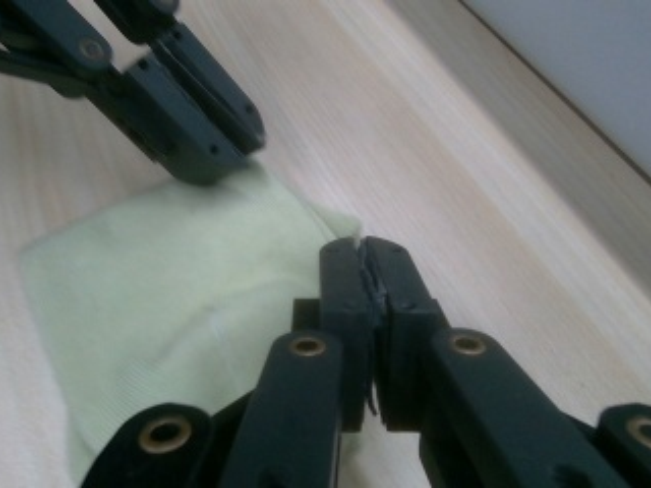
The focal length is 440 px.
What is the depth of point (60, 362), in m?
0.131
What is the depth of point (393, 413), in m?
0.077
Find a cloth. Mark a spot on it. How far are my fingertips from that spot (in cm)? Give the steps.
Where the fingertips would meet: pixel (353, 269), depth: about 11.2 cm
Cloth: pixel (165, 283), depth: about 14.1 cm
Forward = object depth - fingertip depth = 14.1 - 11.2 = 2.9 cm
Right of the fingertips: about -5.8 cm
Down from the fingertips: about 0.6 cm
Straight-line distance = sqrt(forward^2 + right^2 + down^2) = sqrt(2.9^2 + (-5.8)^2 + 0.6^2) = 6.5 cm
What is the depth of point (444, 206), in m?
0.154
